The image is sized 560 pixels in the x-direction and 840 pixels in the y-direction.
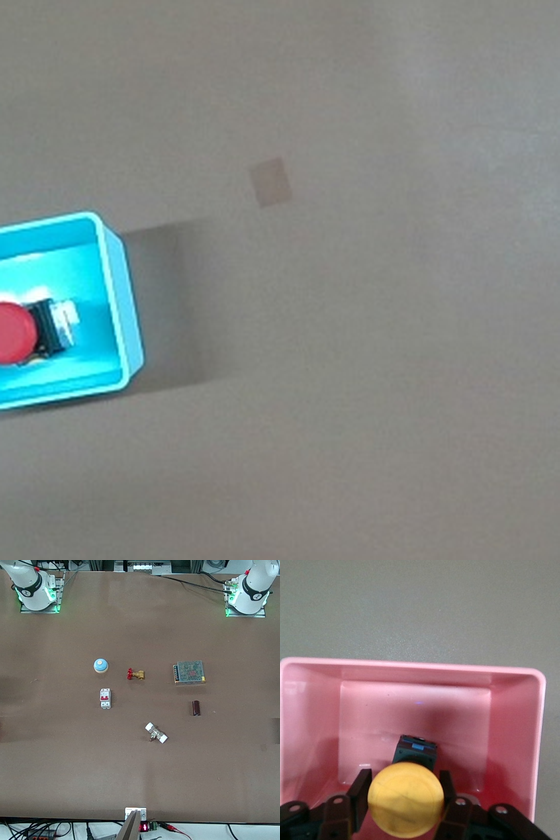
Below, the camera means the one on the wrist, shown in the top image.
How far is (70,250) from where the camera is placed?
0.555 metres

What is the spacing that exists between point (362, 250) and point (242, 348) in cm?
10.6

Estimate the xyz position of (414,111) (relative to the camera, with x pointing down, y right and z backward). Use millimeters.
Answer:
(-113, 91, -544)

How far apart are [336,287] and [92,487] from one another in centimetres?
22.0

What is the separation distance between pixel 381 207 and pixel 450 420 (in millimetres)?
153

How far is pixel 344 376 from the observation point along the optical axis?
54.1cm

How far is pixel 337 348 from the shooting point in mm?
542

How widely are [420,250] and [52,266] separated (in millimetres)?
253

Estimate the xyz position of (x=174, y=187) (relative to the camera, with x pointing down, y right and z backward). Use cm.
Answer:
(-6.2, -7.1, -55.4)

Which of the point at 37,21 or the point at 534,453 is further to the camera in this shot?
the point at 37,21

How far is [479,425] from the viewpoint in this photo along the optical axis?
1.748ft

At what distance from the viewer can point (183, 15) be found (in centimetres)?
55.7

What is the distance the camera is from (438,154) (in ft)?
1.778

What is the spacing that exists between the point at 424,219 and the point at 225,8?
19.5 cm

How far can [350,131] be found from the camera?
546mm

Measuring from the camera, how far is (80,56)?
56.1 centimetres

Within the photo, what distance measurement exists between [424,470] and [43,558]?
0.903 feet

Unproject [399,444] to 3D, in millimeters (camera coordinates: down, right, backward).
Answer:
(114, 83, -536)

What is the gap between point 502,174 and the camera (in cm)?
53.8
